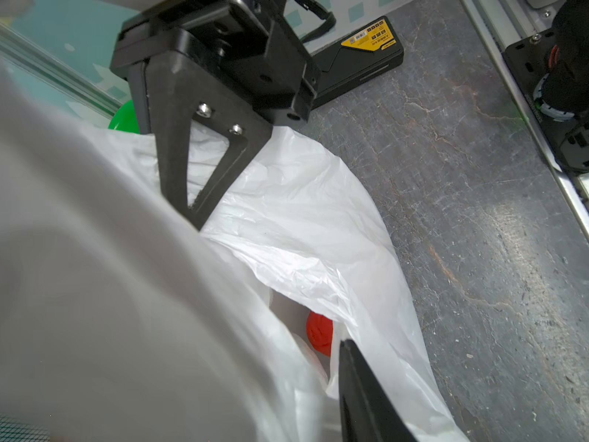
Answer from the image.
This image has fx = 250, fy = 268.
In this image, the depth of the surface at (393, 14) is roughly 44 cm.
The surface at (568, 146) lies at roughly 31 cm from the camera.
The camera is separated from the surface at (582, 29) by 22 cm.
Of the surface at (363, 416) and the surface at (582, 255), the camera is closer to the surface at (363, 416).
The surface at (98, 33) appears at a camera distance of 44 cm.
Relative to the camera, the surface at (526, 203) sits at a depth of 32 cm.
